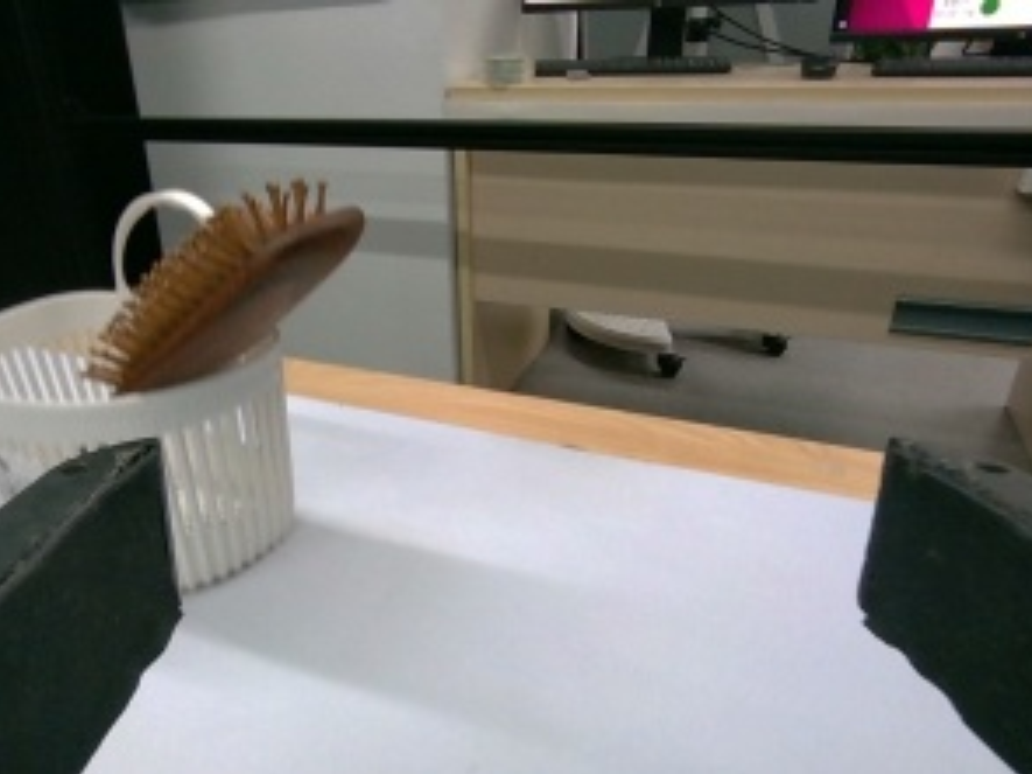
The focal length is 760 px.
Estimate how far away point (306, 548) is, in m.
0.37
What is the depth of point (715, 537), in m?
0.36
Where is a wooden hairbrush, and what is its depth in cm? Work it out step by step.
Location: (225, 285)
Edge pixels: (180, 249), (267, 335)
Size in the image = √((267 - 180)² + (335 - 249)²) = 122 px
Real size ≈ 4.4 cm
Distance = focal length × real size / size in the image = 760 × 4.4 / 122 = 27.4 cm
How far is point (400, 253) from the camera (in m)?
1.58
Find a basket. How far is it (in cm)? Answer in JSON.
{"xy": [36, 415], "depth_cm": 28.5}
